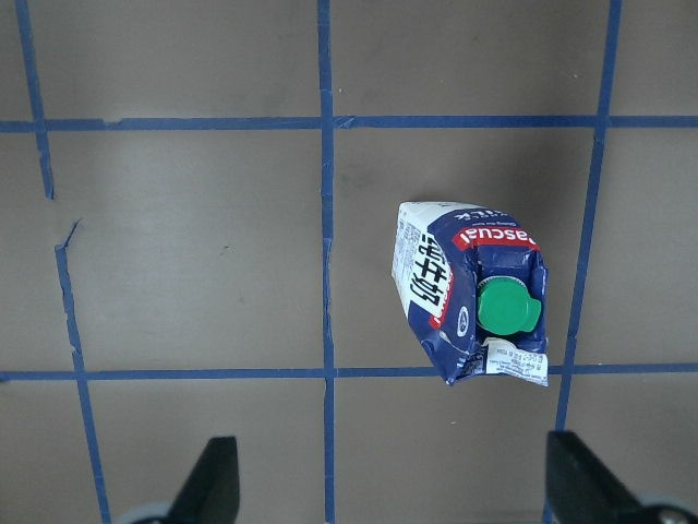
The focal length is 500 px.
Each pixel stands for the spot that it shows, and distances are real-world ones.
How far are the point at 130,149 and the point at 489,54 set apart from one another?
31.7cm

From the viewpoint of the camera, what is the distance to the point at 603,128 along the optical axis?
440 millimetres

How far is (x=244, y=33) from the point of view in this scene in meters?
0.413

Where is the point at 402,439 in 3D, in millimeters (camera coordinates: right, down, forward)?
(49, 188, 526)

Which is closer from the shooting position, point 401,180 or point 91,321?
point 401,180

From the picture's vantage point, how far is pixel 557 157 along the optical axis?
447mm

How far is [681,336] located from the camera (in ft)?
1.638

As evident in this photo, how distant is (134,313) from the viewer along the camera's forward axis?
48.0 cm

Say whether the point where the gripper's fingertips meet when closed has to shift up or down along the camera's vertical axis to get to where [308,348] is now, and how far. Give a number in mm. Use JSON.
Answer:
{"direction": "down", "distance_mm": 28}

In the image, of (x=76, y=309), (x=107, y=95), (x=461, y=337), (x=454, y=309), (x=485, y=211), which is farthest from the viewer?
(x=76, y=309)

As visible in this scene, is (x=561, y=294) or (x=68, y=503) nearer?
(x=561, y=294)

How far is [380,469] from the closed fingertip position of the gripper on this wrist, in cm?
41.1

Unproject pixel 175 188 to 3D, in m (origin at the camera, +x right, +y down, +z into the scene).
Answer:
(-0.160, -0.062, 0.447)

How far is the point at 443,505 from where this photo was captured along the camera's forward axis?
55.1cm

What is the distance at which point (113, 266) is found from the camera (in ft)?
1.530

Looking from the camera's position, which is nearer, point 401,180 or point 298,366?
point 401,180

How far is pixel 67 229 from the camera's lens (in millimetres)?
455

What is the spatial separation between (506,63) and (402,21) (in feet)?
0.308

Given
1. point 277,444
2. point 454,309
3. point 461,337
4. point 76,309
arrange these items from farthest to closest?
point 277,444 > point 76,309 > point 454,309 > point 461,337

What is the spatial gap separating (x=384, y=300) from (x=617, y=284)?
0.735ft

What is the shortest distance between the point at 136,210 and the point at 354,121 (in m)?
0.210

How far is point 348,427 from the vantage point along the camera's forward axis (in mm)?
520

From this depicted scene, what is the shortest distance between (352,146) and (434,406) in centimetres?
27.3

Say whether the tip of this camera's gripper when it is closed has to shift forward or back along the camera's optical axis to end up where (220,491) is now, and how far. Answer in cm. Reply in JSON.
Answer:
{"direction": "back", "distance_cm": 3.3}

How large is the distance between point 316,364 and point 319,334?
0.105ft

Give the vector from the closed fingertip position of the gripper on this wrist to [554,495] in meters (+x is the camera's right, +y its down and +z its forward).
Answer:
(0.044, 0.006, -0.020)

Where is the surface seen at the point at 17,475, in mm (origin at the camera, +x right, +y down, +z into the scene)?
(-357, 229, 529)
